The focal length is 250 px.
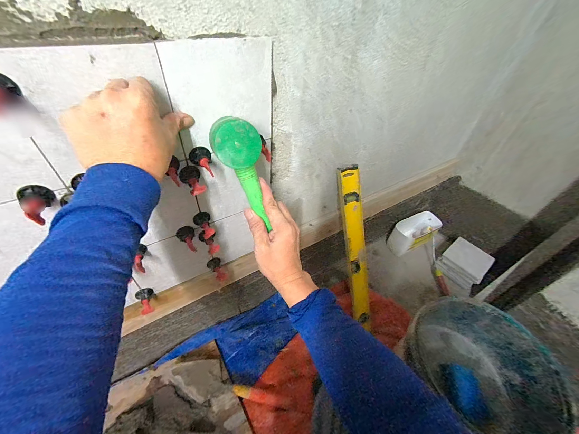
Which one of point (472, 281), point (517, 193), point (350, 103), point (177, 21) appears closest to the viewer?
point (177, 21)

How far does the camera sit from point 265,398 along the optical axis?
72.2cm

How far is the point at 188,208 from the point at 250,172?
6.48 inches

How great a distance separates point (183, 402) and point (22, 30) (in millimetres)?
837

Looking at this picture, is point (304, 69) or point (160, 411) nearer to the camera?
point (304, 69)

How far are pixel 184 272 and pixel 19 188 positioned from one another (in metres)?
0.31

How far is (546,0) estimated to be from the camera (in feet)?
2.23

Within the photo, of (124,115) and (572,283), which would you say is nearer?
(124,115)

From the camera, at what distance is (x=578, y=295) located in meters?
0.63

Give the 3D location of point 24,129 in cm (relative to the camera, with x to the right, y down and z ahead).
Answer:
(-28.1, -9.3, 26.1)

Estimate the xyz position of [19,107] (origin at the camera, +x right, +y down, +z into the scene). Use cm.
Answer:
(-27.4, -11.1, 25.0)

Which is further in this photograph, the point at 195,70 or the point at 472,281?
the point at 472,281

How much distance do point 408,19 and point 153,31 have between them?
0.45m

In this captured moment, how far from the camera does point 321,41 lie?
397mm

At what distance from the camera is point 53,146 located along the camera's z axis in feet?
0.93

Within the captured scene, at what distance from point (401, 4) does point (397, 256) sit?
93.8 centimetres

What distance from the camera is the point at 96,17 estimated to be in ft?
0.82

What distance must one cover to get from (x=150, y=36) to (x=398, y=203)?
3.334ft

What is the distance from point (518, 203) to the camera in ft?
3.15

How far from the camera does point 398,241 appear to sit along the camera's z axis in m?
1.13

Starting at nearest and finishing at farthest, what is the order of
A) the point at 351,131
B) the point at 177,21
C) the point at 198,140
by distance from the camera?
1. the point at 177,21
2. the point at 198,140
3. the point at 351,131

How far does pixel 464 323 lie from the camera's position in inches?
28.35

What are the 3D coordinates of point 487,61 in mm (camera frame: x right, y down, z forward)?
(673, -527, 836)
